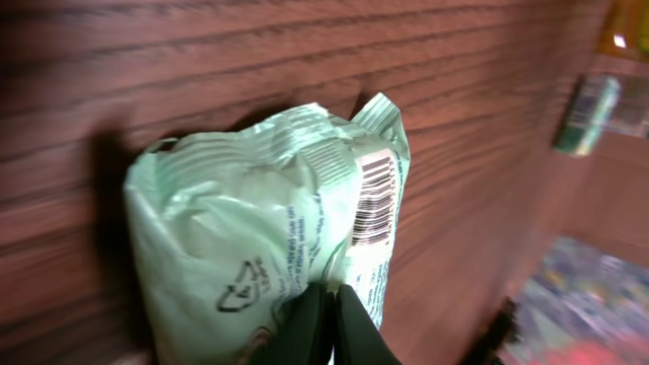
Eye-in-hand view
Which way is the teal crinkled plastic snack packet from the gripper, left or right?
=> left
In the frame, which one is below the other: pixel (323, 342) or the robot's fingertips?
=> pixel (323, 342)
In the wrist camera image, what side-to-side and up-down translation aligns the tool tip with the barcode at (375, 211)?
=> 0.6 inches to the right, 1.0 inches up
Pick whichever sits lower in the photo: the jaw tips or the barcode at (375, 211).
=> the jaw tips
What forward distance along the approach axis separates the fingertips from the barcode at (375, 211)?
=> 0.2 inches
